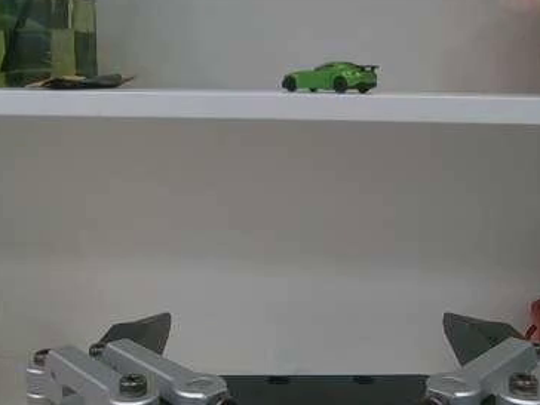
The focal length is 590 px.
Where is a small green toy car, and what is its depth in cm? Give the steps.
Position in the image: (340, 77)
Opposite edges: (285, 77), (377, 77)
Size in the image = 377 - 285 = 92 px
Real size ~ 7.7 cm
Distance = focal length * real size / size in the image = 590 * 7.7 / 92 = 49.4 cm
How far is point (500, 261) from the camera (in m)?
0.666
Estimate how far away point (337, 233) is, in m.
0.675
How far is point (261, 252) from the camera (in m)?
0.688
